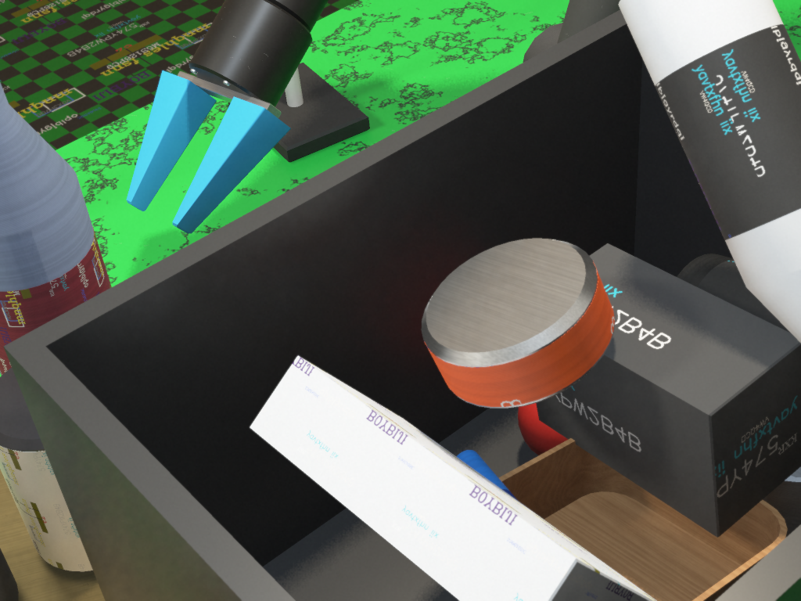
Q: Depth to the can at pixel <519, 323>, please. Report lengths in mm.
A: 558mm
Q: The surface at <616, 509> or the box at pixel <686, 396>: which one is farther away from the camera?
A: the surface at <616, 509>
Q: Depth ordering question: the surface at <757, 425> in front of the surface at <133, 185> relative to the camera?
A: yes
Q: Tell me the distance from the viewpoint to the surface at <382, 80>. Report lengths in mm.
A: 1095mm
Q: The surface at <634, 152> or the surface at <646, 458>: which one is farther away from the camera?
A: the surface at <634, 152>
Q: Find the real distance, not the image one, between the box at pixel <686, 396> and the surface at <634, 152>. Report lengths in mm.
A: 244mm
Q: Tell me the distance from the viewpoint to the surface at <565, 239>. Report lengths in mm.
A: 757mm
